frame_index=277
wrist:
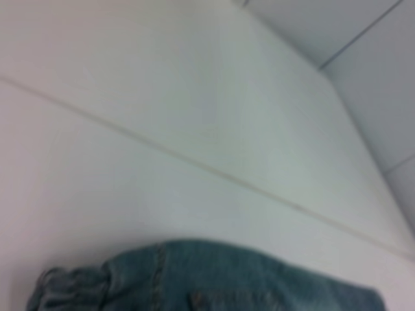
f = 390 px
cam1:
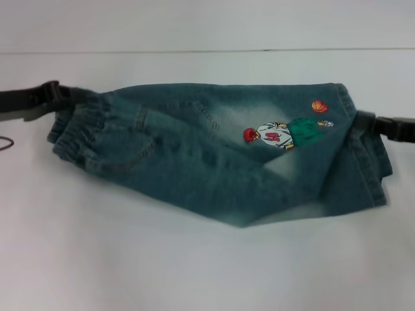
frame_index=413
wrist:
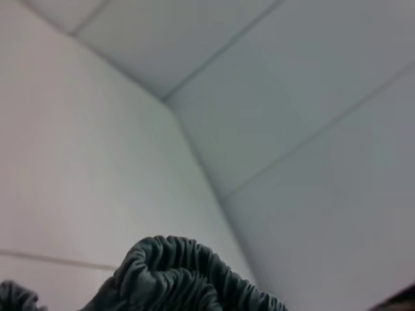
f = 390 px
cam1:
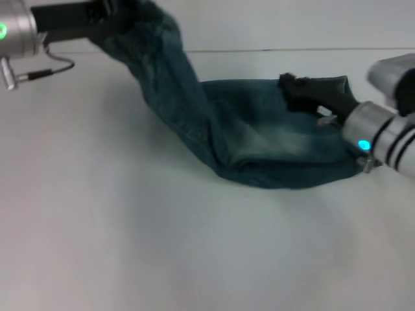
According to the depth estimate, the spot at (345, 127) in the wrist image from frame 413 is 85 cm from the camera.
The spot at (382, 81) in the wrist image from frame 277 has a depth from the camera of 102 cm.
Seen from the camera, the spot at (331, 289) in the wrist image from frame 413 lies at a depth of 79 cm.
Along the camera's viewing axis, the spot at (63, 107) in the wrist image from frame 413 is 67 cm out.
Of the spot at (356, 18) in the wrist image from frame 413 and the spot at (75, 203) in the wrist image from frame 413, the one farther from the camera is the spot at (356, 18) in the wrist image from frame 413.
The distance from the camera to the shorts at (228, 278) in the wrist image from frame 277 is 33 cm.
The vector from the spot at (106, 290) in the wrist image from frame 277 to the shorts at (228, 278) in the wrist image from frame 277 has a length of 12 cm.
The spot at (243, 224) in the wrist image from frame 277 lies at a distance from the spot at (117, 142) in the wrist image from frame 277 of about 16 cm.
